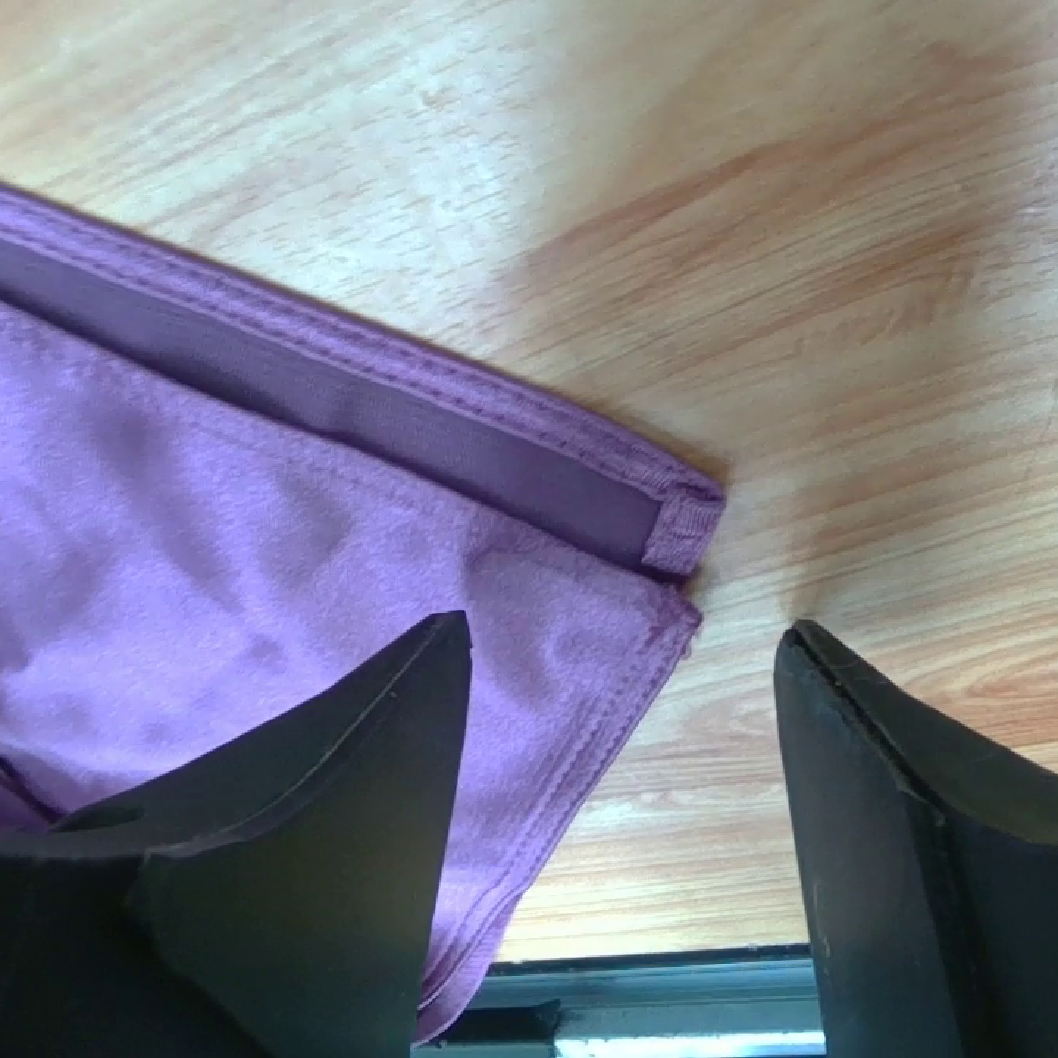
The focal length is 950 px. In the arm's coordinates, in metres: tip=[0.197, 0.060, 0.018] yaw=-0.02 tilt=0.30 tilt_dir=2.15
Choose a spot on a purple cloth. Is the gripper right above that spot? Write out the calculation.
Purple cloth: at (94, 487)
Going straight down, the gripper lands at: (622, 613)
Gap right in the image ~ -0.089 m
Gap up in the image ~ 0.016 m
Image right, in the arm's axes = (cos(yaw), sin(yaw)) = (cos(-0.02), sin(-0.02)) = (1.000, -0.020)
Image up, in the arm's axes = (-sin(yaw), cos(yaw)) = (0.020, 1.000)
Move = gap right * image right + gap up * image up = -0.089 * (1.000, -0.020) + 0.016 * (0.020, 1.000) = (-0.089, 0.018) m
New position = tip + move = (0.197, 0.060) + (-0.089, 0.018) = (0.108, 0.078) m
Distance to move = sqrt((-0.089)**2 + 0.018**2) = 0.091 m
Lined up (within 0.02 m)? 0.091 >= 0.02, so no
